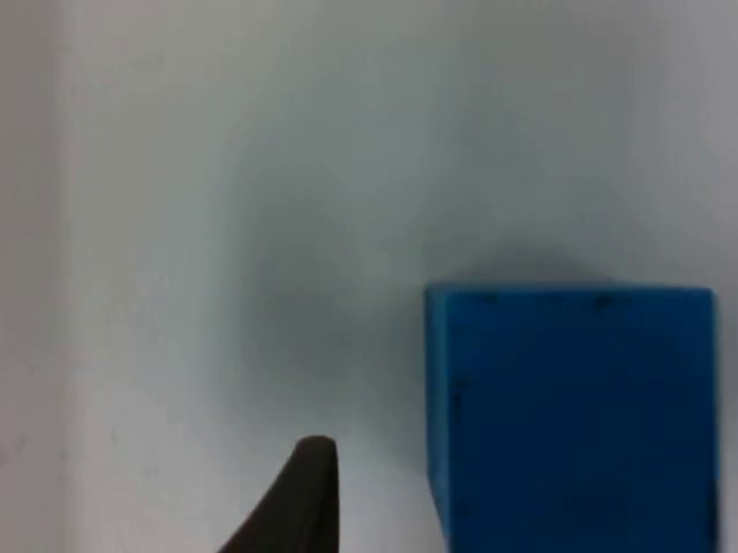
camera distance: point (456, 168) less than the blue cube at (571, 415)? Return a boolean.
False
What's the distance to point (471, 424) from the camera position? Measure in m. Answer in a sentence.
Point (471, 424) is at a depth of 0.128 meters.
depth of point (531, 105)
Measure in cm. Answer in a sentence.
Point (531, 105) appears at a camera distance of 18.6 centimeters.
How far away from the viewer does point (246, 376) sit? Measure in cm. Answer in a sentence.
Measured from the camera, point (246, 376) is 18.3 centimeters away.
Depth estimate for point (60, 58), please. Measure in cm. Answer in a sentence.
In camera coordinates, point (60, 58) has a depth of 18.6 centimeters.
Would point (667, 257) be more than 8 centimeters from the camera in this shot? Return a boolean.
True
